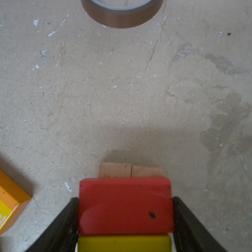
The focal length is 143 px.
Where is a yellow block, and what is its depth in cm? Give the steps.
Pixel: (124, 243)
Edge pixels: (77, 242), (171, 242)
Apparent size = 171 - 77 = 94 px
Physical size ≈ 5.5 cm
Depth = focal length · physical size / apparent size = 143 · 5.5 / 94 = 8.4 cm
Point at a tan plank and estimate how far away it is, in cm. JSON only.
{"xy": [129, 171], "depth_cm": 10.8}
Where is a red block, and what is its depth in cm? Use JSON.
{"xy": [125, 205], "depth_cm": 9.0}
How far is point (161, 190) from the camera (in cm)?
9.1
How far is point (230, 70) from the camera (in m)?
0.138
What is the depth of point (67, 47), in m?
0.142
